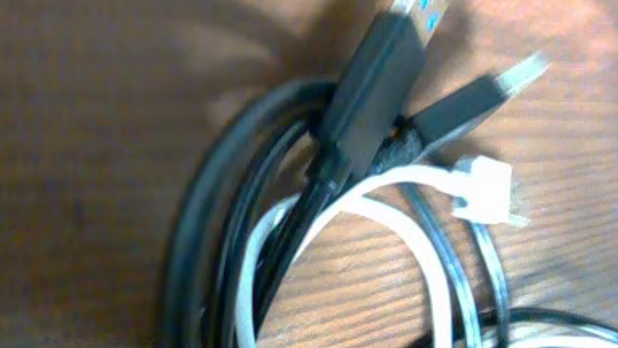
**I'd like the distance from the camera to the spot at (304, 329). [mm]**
120 mm

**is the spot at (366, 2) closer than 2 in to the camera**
no

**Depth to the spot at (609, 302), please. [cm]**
22.0 cm

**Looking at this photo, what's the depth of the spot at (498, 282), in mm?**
160 mm

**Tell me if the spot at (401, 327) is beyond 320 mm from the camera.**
no

